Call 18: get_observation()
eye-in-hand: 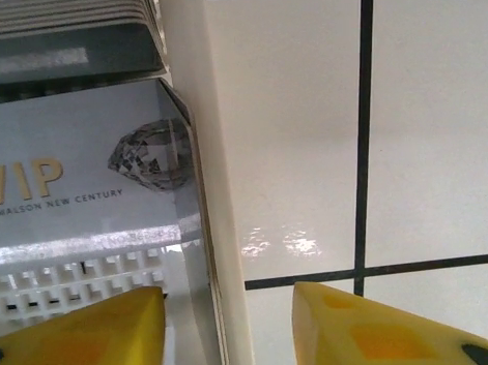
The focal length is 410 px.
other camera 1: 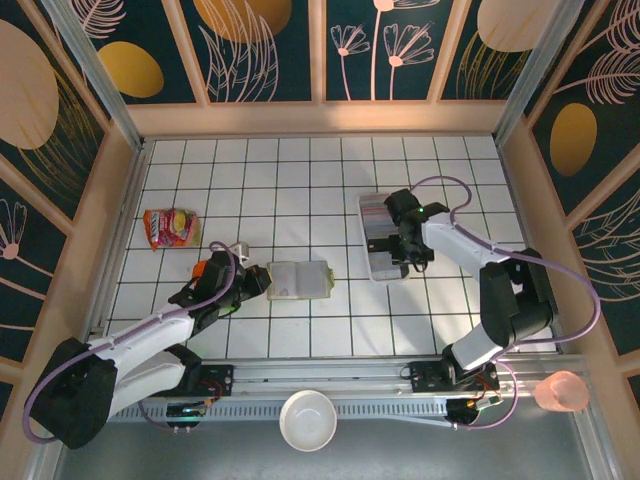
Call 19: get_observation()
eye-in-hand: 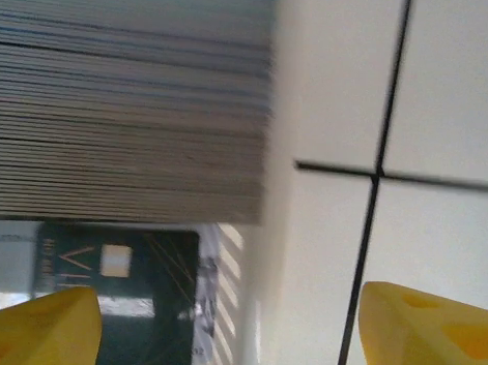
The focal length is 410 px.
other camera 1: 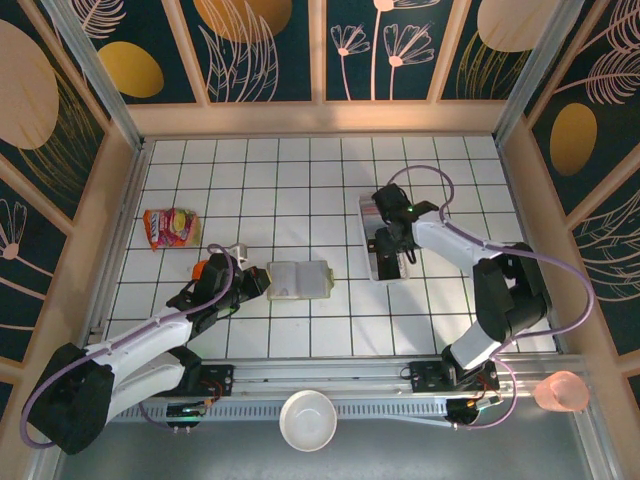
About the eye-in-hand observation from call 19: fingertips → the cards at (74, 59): 6.3 cm
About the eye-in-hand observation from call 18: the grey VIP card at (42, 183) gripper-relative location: left by 5.7 cm; up by 0.8 cm; forward by 4.2 cm
